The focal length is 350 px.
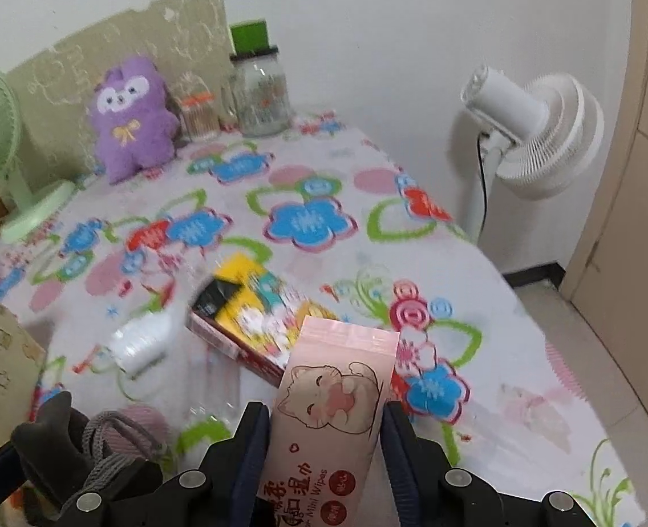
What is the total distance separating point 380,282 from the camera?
0.812ft

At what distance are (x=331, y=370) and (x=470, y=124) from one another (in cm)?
78.6

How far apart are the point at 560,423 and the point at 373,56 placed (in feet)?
2.175

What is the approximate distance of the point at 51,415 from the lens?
8.8 centimetres

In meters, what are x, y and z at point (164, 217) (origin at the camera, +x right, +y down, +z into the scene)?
(-0.175, -0.056, 0.360)

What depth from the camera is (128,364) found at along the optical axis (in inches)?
7.64

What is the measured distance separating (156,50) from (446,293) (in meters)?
0.607

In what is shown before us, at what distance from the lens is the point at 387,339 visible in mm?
130

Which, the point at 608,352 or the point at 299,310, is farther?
the point at 608,352

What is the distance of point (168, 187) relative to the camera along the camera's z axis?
0.420m

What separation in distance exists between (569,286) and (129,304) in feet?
4.535

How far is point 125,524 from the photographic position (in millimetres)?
54

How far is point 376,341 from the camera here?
12.9 centimetres

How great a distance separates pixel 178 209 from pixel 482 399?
0.347 meters

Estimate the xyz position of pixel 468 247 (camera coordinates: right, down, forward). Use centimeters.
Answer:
(11.8, -1.6, 27.2)

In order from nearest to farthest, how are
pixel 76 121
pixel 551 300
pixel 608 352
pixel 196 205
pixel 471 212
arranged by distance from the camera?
pixel 196 205, pixel 76 121, pixel 471 212, pixel 608 352, pixel 551 300

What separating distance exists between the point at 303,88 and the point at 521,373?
60.5 cm

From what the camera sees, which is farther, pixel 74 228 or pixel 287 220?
pixel 74 228

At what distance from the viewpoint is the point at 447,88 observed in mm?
661

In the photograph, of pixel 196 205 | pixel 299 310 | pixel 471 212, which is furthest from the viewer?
pixel 471 212

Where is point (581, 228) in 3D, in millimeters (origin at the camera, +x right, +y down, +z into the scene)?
(914, -167, 1011)

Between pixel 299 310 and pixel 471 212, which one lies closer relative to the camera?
pixel 299 310

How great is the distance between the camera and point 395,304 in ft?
0.755
